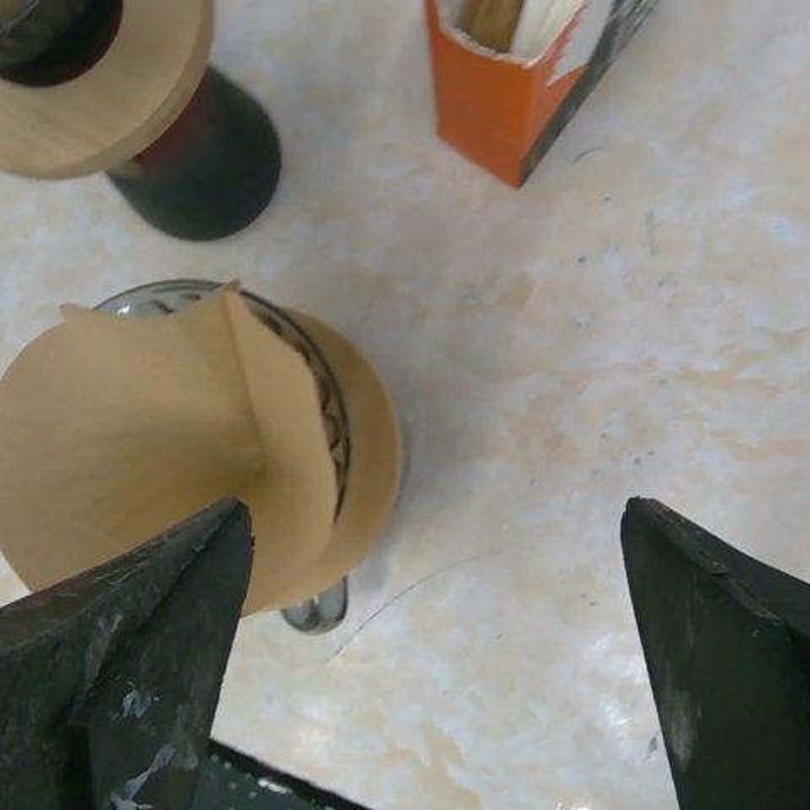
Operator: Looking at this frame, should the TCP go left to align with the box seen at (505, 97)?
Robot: No
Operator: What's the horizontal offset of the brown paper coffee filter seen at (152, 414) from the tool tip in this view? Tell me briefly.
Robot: 9.1 cm left, roughly.
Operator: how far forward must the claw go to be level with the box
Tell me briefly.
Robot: About 20.4 cm.
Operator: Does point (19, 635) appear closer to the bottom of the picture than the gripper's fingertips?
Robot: Yes.
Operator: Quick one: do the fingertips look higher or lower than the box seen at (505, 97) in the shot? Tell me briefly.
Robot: The fingertips are lower in the shot.
